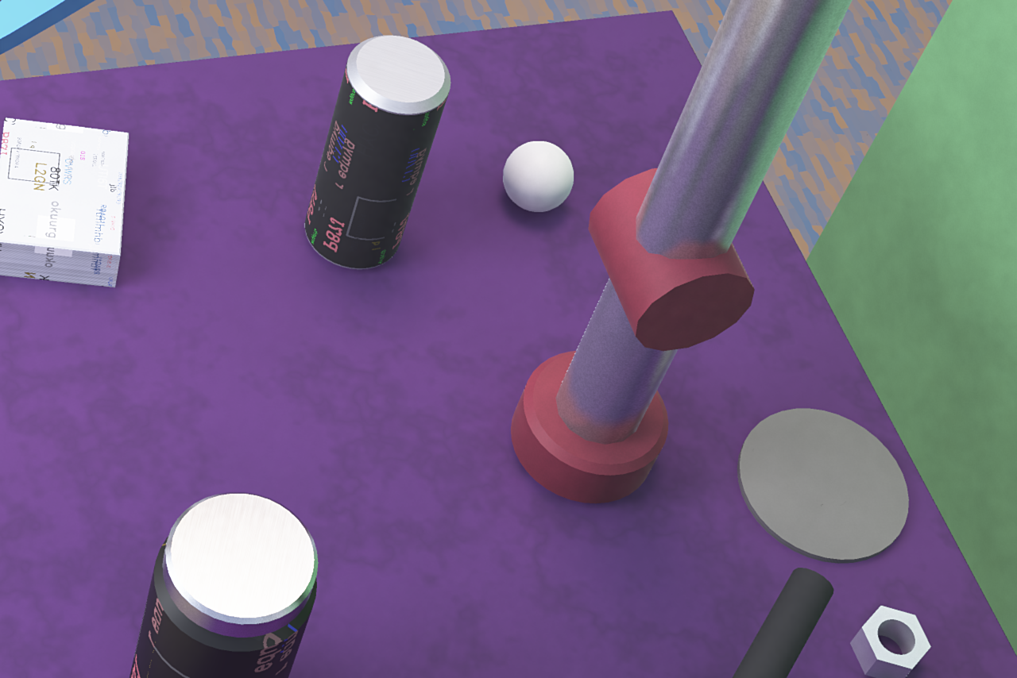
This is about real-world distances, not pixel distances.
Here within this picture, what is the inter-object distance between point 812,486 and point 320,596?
0.278 m

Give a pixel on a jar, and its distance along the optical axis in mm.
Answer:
(229,592), 880 mm

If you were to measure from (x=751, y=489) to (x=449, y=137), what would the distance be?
0.898 feet

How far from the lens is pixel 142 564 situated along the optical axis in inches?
41.03

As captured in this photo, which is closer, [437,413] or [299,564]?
[299,564]

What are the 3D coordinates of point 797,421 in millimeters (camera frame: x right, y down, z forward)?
(157, 45, 1187)

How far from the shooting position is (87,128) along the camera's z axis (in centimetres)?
115.6

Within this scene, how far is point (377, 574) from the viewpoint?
1.070 meters

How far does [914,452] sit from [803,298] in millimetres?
405

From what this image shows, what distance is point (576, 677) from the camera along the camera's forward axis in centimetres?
106.3

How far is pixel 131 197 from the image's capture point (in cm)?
117.2

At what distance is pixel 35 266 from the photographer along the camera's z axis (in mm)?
1116

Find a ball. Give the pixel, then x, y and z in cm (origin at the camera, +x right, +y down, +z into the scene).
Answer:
(538, 176), at (1.6, -9.0, 120.6)

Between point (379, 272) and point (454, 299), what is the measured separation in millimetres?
43

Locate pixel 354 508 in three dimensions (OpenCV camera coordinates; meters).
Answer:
(-0.077, 0.085, 1.090)

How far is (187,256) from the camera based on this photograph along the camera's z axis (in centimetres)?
115.8

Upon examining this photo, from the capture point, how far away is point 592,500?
1.120 meters

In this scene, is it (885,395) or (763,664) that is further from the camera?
(885,395)

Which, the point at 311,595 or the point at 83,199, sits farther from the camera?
the point at 83,199
